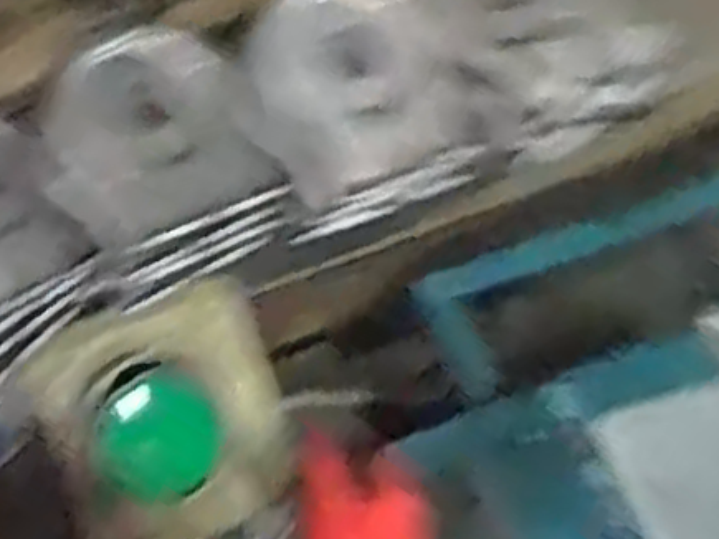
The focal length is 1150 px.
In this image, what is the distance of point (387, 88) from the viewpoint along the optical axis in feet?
2.050

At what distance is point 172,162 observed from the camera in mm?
582

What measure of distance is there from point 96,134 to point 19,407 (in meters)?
0.155

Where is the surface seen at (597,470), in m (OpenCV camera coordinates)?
(0.161, 0.140, 0.907)

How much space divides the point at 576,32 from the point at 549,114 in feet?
0.153

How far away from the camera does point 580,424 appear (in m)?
0.898

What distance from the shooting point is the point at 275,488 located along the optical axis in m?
0.665

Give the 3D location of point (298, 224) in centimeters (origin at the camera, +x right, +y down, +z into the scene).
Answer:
(-3.4, -2.4, 60.7)

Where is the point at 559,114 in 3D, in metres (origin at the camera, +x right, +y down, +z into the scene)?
(0.101, -0.083, 0.643)

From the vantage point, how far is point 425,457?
1.553 m

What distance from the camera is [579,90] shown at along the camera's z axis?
639 mm

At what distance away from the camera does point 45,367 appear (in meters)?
0.609

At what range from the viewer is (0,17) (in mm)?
593

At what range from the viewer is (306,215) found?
1.969ft
